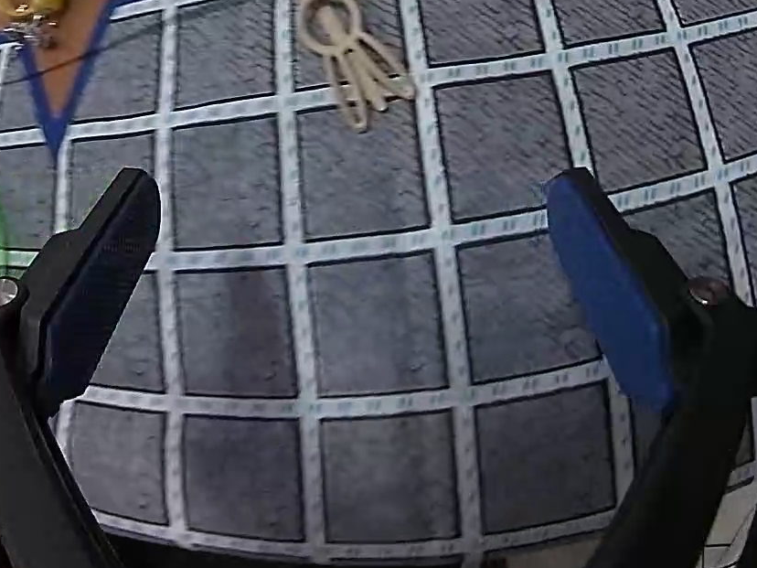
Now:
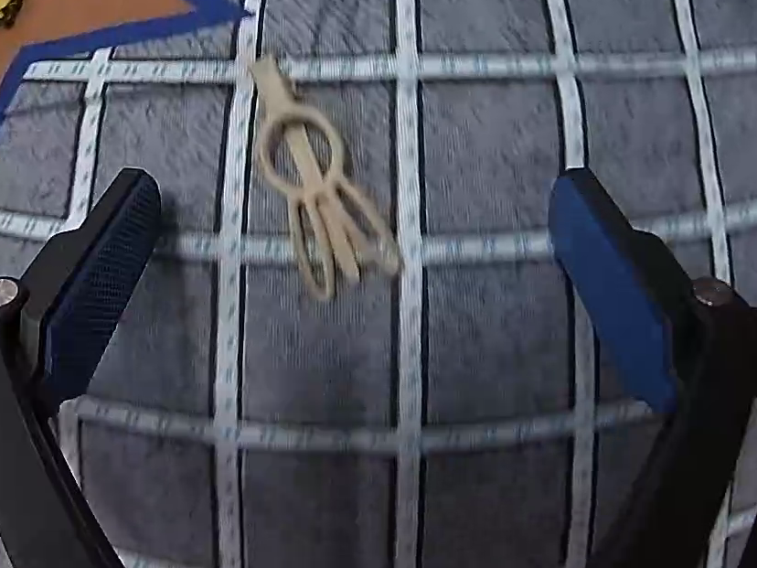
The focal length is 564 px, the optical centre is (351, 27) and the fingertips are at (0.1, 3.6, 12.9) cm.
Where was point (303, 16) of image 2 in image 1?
out of view
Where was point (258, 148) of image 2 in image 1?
[298, 27]
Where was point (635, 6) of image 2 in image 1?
out of view
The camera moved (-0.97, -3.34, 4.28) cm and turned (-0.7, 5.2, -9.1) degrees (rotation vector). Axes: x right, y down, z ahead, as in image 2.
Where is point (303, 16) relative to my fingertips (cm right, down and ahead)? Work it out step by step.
Same point in image 1: out of view, so can't triangulate
Estimated depth ≈ 14.1 cm
Right of the camera = (x - centre x) * depth / focal length = (303 - 351) * 14.1 / 564 = -1.2 cm
Down from the camera = (y - centre y) * depth / focal length = (16 - 27) * 14.1 / 564 = -0.3 cm
Offset = (right, down, depth) - fingertips = (-1.2, -0.3, 14.1) - (0.1, 3.6, 12.9) = (-1.3, -3.9, 1.2) cm
Between the fingers? no
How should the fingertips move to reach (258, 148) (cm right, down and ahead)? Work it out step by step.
Same point in image 1: (298, 27)
Lens distortion: small
With the camera's turn undone = (298, 27) rotated by (0.7, -5.2, 9.1) degrees = (247, 8)
Parallax in y = 8 - 148 = -140 px
Pixels from centre = 8 - 27 = -19 px
Depth = (focal length * move down - pixels from centre * move ahead) / parallax = (564 * (-3.34) - (-19) * 4.28) / (-140) = (-1883.76 - (-81.32)) / (-140) = -1802.44 / (-140) = 12.9 cm
Right of the camera ≈ -2.2 cm
Down from the camera ≈ 2.9 cm
Offset = (right, down, depth) - fingertips = (-2.2, 2.9, 12.9) - (0.1, 3.6, 12.9) = (-2.3, -0.7, 0.0) cm
Between the fingers? maybe
